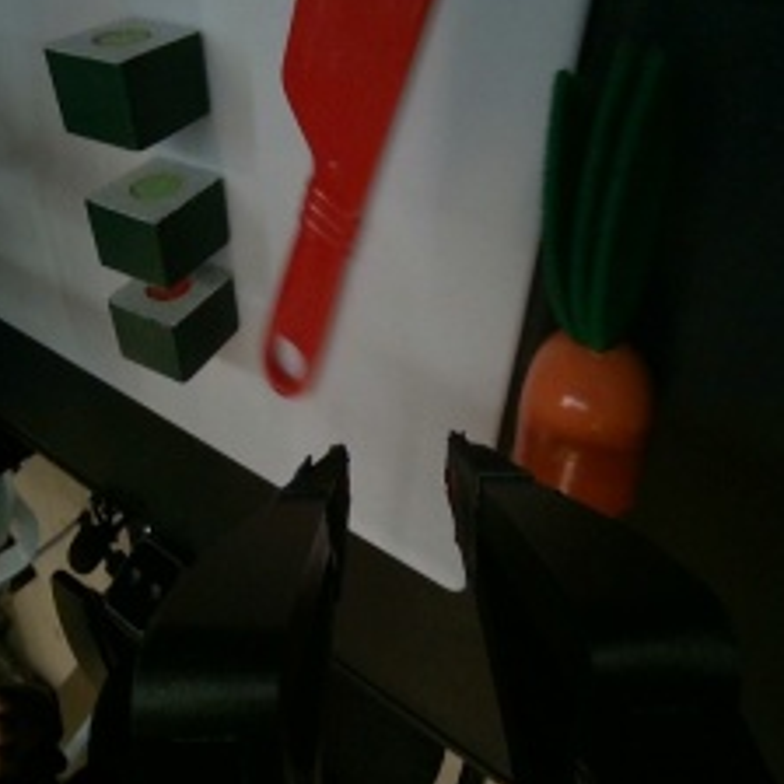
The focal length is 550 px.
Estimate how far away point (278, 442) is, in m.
0.26
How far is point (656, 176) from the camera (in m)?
0.12
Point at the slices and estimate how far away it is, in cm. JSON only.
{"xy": [159, 211], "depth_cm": 18.3}
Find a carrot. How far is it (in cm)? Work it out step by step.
Pixel: (579, 414)
Opposite edges: (518, 406), (643, 438)
Apparent size = sqrt((643 - 518)^2 + (438 - 406)^2) = 129 px
Real size ≈ 3.5 cm
Distance from the camera = focal length * real size / apparent size = 550 * 3.5 / 129 = 14.9 cm
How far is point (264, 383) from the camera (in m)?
0.25
